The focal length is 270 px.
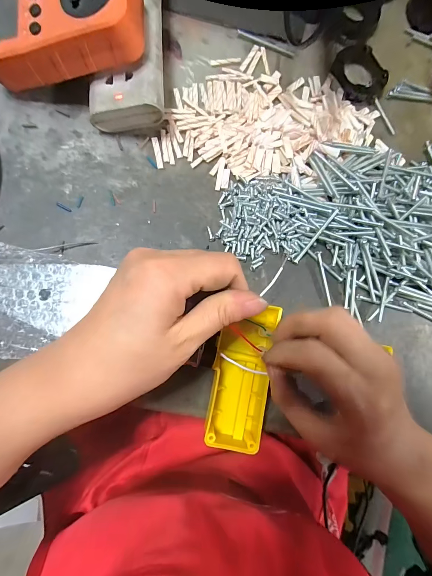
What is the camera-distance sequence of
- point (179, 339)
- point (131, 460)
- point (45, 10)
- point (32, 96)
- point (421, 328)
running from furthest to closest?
point (131, 460)
point (421, 328)
point (32, 96)
point (45, 10)
point (179, 339)

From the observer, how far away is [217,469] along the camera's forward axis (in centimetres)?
28.6

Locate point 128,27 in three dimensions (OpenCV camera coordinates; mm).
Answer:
(-60, -181, 187)

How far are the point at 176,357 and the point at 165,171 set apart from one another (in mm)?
182

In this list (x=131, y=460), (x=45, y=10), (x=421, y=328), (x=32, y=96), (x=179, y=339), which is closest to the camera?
(x=179, y=339)

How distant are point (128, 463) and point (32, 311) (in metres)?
0.218

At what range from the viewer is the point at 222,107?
257 millimetres

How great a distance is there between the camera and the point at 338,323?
0.535ft

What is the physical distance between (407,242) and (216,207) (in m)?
0.178

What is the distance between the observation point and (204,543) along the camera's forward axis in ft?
0.534

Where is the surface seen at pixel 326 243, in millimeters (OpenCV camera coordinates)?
(109, -43, 264)

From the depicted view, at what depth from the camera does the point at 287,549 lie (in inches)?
7.11

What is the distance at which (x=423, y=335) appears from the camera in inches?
10.90

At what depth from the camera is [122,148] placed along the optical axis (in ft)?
0.802

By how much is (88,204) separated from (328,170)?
0.226 metres

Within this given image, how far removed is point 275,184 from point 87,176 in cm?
17.2

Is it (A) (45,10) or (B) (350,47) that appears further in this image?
(B) (350,47)

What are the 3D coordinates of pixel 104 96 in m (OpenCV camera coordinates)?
(-0.091, -0.155, 0.218)

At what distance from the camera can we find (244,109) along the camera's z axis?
260 millimetres

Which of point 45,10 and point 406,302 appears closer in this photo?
point 45,10

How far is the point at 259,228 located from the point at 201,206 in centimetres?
5.8

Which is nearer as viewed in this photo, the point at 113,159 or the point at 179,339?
the point at 179,339

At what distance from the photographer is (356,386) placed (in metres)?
0.150
